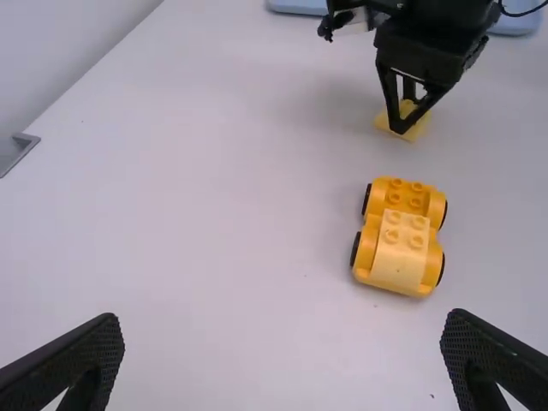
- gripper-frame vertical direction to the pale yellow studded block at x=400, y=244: down
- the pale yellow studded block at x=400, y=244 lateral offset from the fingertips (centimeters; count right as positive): 7.8
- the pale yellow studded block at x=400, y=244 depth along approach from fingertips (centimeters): 11.7
